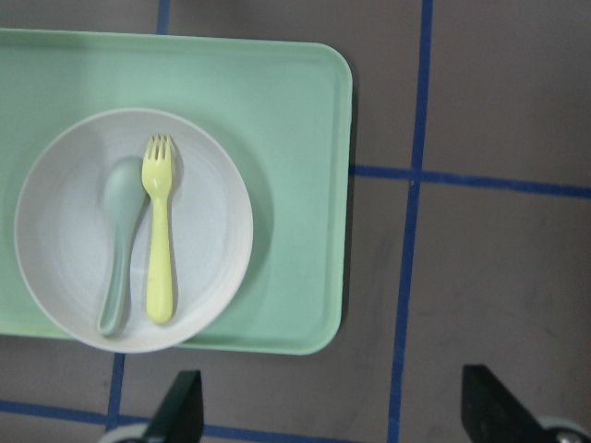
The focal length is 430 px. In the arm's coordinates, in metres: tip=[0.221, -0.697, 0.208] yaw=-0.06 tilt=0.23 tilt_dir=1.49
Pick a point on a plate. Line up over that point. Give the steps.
Plate: pixel (62, 235)
Where the gripper would land: (313, 322)
Error right in the image ≈ -0.214 m
Error up in the image ≈ 0.078 m
Image right, in the arm's axes = (cos(yaw), sin(yaw)) = (cos(-0.06), sin(-0.06)) = (0.998, -0.060)
Image up, in the arm's axes = (-sin(yaw), cos(yaw)) = (0.060, 0.998)
Move = error right · image right + error up · image up = -0.214 · (0.998, -0.060) + 0.078 · (0.060, 0.998) = (-0.209, 0.091) m
Target = tip + move = (0.221, -0.697) + (-0.209, 0.091) = (0.012, -0.606) m
Distance to move = √((-0.209)² + 0.091²) = 0.228 m
Lined up already (within 0.02 m)? 0.228 ≥ 0.02, so no
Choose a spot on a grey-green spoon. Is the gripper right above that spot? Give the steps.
Grey-green spoon: pixel (126, 196)
Where the gripper would land: (313, 322)
Error right in the image ≈ -0.156 m
Error up in the image ≈ 0.110 m
Image right, in the arm's axes = (cos(yaw), sin(yaw)) = (cos(-0.06), sin(-0.06)) = (0.998, -0.060)
Image up, in the arm's axes = (-sin(yaw), cos(yaw)) = (0.060, 0.998)
Move = error right · image right + error up · image up = -0.156 · (0.998, -0.060) + 0.110 · (0.060, 0.998) = (-0.149, 0.119) m
Target = tip + move = (0.221, -0.697) + (-0.149, 0.119) = (0.072, -0.578) m
Distance to move = √((-0.149)² + 0.119²) = 0.191 m
Lined up (within 0.02 m)? 0.191 ≥ 0.02, so no
